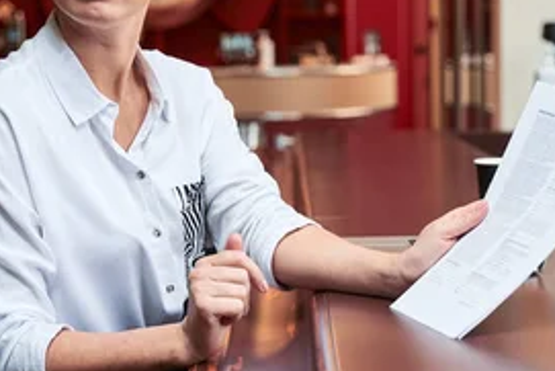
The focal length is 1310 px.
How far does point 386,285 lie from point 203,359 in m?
0.29

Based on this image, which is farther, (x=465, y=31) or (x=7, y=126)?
(x=465, y=31)

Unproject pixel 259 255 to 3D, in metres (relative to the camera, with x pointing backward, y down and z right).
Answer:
(-1.90, 0.10, -0.03)

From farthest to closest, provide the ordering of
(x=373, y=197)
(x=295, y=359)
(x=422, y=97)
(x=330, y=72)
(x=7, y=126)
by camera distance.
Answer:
(x=422, y=97) > (x=330, y=72) > (x=373, y=197) > (x=7, y=126) > (x=295, y=359)

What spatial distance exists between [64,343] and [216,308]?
26 centimetres

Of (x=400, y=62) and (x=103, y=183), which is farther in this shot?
(x=400, y=62)

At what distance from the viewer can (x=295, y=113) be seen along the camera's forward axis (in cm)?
659

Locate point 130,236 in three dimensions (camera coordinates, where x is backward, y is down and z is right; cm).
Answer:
(-184, 7, -21)

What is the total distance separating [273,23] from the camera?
415 inches

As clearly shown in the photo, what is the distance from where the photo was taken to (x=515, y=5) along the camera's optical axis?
18.7 ft

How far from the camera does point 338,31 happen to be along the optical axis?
34.7ft

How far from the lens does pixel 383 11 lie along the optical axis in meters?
10.4

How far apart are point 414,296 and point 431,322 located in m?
0.09

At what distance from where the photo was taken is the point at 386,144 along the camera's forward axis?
11.6 ft

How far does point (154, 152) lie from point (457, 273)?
589 mm

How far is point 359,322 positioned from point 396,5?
905 cm

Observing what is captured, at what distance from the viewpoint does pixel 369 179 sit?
8.93 feet

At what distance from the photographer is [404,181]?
2.67m

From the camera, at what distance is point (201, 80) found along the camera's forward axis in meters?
2.13

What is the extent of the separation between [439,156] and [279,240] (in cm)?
135

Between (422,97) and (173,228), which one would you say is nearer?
(173,228)

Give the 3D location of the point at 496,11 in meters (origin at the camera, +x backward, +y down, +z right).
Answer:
(-5.91, -0.78, 0.98)

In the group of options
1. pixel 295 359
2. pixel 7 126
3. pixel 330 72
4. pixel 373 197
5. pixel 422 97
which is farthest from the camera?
pixel 422 97
